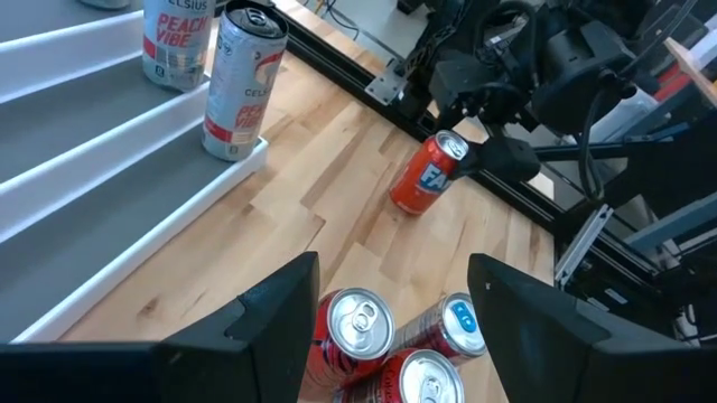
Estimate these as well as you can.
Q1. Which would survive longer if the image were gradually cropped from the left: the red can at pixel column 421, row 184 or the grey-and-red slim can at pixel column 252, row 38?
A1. the red can

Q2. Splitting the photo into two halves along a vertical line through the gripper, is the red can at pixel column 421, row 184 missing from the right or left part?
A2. left

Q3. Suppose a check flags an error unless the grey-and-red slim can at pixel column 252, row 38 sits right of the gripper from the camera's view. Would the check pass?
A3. no

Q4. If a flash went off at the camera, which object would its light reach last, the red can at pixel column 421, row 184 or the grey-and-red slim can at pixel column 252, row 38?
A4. the red can

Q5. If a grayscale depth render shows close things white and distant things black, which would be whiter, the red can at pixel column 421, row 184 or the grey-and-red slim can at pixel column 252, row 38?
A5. the grey-and-red slim can

